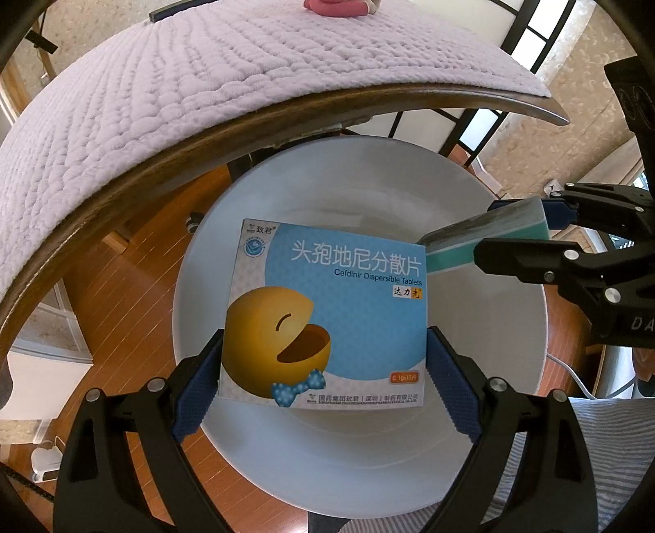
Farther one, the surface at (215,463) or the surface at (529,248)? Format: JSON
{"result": "surface at (215,463)"}
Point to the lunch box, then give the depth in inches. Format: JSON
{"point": null, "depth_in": null}
